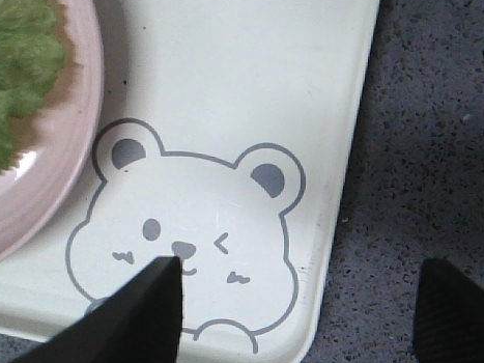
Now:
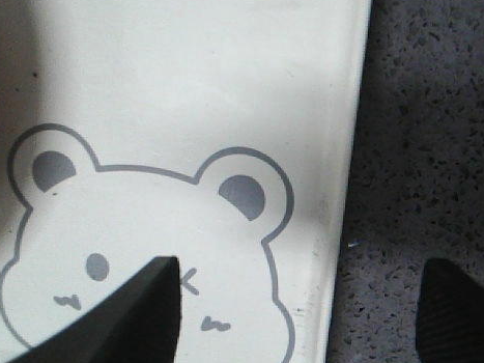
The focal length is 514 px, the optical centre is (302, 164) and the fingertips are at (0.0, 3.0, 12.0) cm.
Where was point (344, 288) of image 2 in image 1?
[337, 254]
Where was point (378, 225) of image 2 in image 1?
[364, 207]
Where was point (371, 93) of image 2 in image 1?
[364, 112]
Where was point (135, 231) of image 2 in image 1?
[184, 202]
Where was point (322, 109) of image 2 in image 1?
[331, 120]
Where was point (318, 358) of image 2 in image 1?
[315, 308]
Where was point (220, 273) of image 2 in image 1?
[245, 237]
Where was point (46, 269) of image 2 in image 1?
[109, 230]
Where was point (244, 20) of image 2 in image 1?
[282, 55]
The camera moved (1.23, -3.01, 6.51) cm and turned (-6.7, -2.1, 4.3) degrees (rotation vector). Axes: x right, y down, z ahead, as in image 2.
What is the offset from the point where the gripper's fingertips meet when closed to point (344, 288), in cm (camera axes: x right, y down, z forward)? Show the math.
Same point in image 1: (337, 254)
Lens distortion: small
With the camera's turn undone = (337, 254) rotated by (6.7, 2.1, -4.3) degrees = (360, 190)
Disparity in y = 190 - 288 = -98 px
Pixels from centre = 190 - 164 = 26 px
Depth = (focal length * move down - pixels from centre * move ahead) / disparity = (514 * (-3.01) - 26 * 6.51) / (-98) = (-1547.14 - 169.26) / (-98) = -1716.4 / (-98) = 17.5 cm
Right of the camera = (x - centre x) * depth / focal length = (344 - 302) * 17.5 / 514 = 1.4 cm
Down from the camera = (y - centre y) * depth / focal length = (288 - 164) * 17.5 / 514 = 4.2 cm
Offset = (right, down, depth) - fingertips = (1.4, 4.2, 17.5) - (0.0, 3.0, 12.0) = (1.4, 1.2, 5.5) cm
Is that point where the fingertips would close? no
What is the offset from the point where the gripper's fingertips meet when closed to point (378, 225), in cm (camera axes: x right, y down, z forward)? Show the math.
Same point in image 1: (364, 207)
Lens distortion: small
With the camera's turn undone = (364, 207) rotated by (6.7, 2.1, -4.3) degrees = (384, 141)
Disparity in y = 141 - 225 = -84 px
Pixels from centre = 141 - 164 = -23 px
Depth = (focal length * move down - pixels from centre * move ahead) / disparity = (514 * (-3.01) - (-23) * 6.51) / (-84) = (-1547.14 - (-149.73)) / (-84) = -1397.41 / (-84) = 16.6 cm
Right of the camera = (x - centre x) * depth / focal length = (378 - 302) * 16.6 / 514 = 2.5 cm
Down from the camera = (y - centre y) * depth / focal length = (225 - 164) * 16.6 / 514 = 2.0 cm
Offset = (right, down, depth) - fingertips = (2.5, 2.0, 16.6) - (0.0, 3.0, 12.0) = (2.5, -1.0, 4.6) cm
Is that point where the fingertips would close? no
